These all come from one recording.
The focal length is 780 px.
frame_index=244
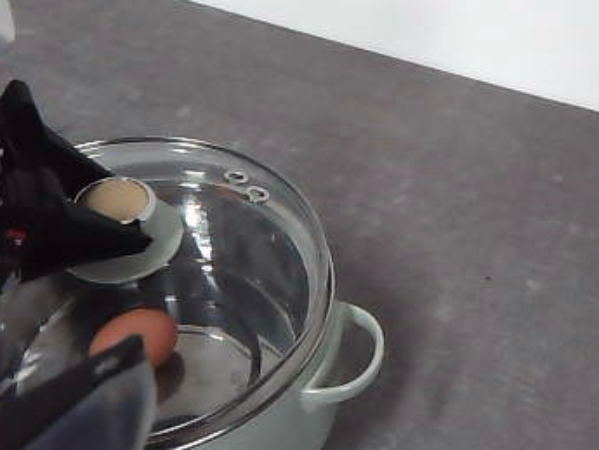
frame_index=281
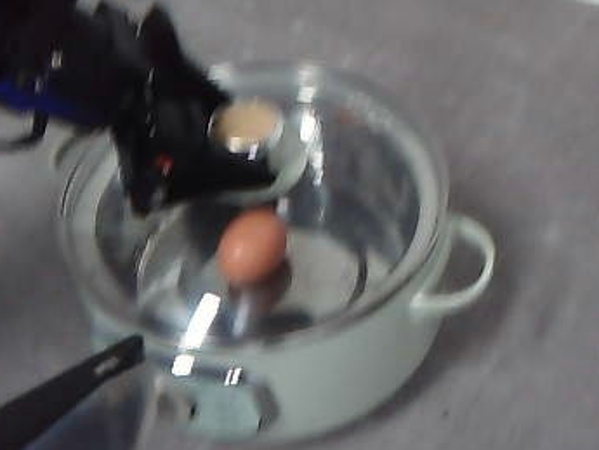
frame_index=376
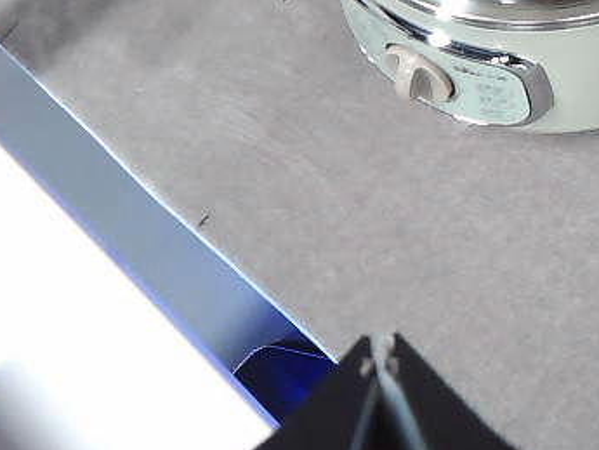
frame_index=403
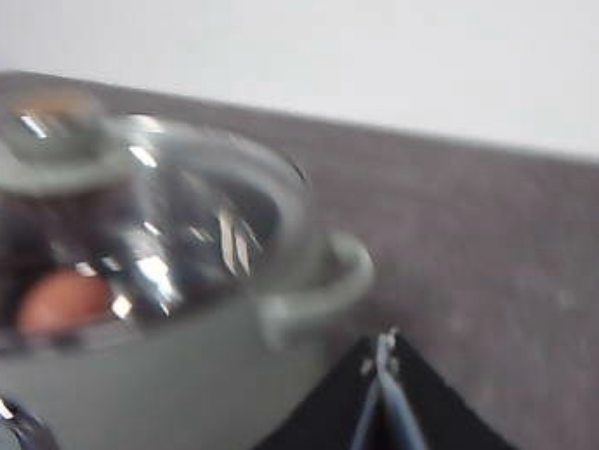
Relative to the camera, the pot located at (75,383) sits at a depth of 312 mm.
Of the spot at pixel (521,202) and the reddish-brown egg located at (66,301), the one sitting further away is the spot at pixel (521,202).
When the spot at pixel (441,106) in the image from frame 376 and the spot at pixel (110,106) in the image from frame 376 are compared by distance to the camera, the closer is the spot at pixel (441,106) in the image from frame 376.
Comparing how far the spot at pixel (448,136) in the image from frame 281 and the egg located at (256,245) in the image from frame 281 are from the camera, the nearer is the egg located at (256,245) in the image from frame 281.
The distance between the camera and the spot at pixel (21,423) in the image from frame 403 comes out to 312 mm.
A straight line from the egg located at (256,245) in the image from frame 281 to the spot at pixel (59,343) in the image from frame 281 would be 172 mm long.
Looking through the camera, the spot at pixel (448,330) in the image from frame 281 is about 576 mm away.
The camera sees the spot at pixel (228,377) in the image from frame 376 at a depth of 458 mm.
